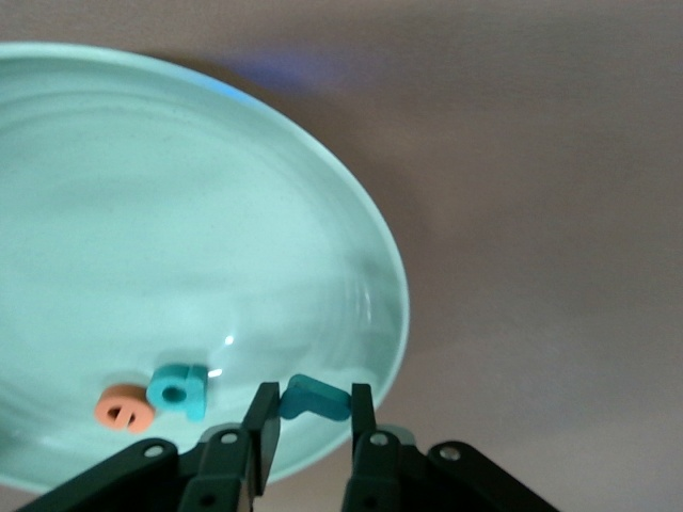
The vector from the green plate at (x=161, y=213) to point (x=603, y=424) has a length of 27.7 cm.
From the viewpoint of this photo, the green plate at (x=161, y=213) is 14.6 cm away.
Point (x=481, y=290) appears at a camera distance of 18.7 cm.
